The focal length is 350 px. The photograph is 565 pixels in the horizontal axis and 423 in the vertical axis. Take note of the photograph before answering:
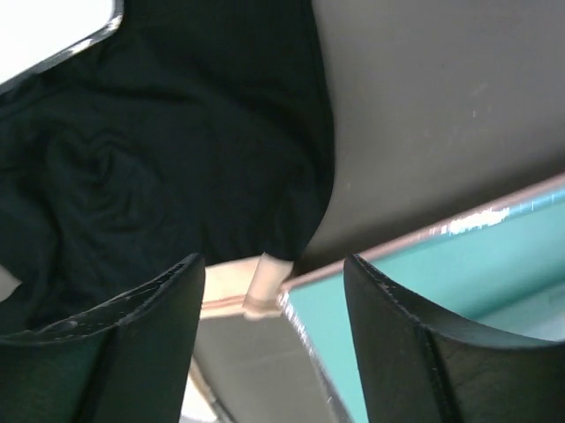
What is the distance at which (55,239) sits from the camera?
259 millimetres

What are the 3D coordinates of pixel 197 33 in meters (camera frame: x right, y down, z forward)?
(-0.045, -0.096, 0.182)

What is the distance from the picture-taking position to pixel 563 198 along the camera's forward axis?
154 mm

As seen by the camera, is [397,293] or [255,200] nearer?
[397,293]

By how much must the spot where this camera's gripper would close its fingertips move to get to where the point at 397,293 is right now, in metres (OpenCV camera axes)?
(0.037, 0.003, -0.050)

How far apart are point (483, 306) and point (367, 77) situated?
0.430 ft

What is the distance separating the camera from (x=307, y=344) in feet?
0.701

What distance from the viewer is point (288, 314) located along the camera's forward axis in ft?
0.681

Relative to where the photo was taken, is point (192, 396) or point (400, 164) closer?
point (400, 164)

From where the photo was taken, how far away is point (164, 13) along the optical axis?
18.2cm

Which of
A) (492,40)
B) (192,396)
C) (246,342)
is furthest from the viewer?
(192,396)

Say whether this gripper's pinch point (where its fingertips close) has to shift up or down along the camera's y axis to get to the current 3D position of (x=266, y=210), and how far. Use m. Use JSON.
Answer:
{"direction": "up", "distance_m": 0.023}

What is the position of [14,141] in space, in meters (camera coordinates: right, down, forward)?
(-0.178, -0.049, 0.227)

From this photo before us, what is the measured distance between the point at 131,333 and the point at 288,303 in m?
0.137

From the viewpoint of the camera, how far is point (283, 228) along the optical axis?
195 millimetres

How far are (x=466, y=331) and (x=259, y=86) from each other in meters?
0.156

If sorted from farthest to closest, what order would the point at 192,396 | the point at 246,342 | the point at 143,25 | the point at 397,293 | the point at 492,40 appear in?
the point at 192,396
the point at 246,342
the point at 143,25
the point at 492,40
the point at 397,293

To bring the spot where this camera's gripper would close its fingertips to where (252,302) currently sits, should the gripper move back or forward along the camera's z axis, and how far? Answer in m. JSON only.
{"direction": "forward", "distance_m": 0.051}

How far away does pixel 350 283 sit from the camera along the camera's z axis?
139 mm

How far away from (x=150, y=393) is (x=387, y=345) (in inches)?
2.47

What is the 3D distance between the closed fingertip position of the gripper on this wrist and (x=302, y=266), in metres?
0.072

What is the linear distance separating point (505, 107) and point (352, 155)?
0.076 meters

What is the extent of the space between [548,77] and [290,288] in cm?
16.5

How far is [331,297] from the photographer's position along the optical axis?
199 millimetres

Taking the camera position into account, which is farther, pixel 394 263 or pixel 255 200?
pixel 255 200

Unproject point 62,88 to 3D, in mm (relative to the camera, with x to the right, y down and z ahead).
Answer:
(-135, -77, 209)

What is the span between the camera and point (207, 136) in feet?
0.666
